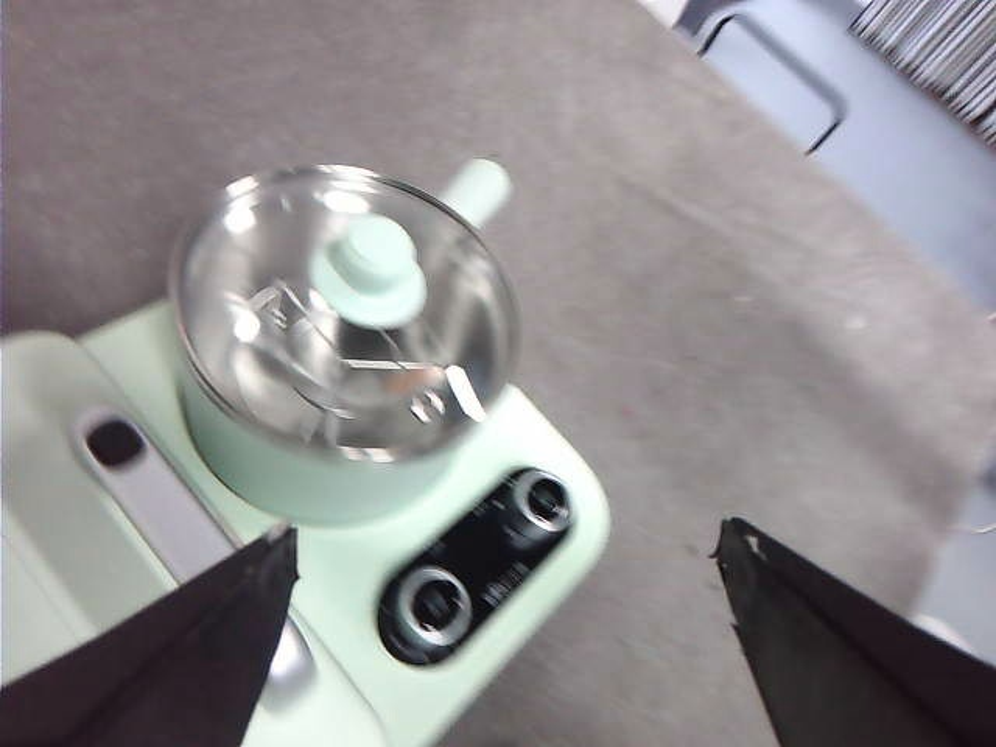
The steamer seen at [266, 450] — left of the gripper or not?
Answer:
yes
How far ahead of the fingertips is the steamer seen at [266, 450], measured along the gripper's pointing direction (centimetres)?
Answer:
About 16.0 cm.
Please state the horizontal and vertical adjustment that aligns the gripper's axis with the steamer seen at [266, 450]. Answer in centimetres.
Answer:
Left: 10.2 cm and down: 6.2 cm.
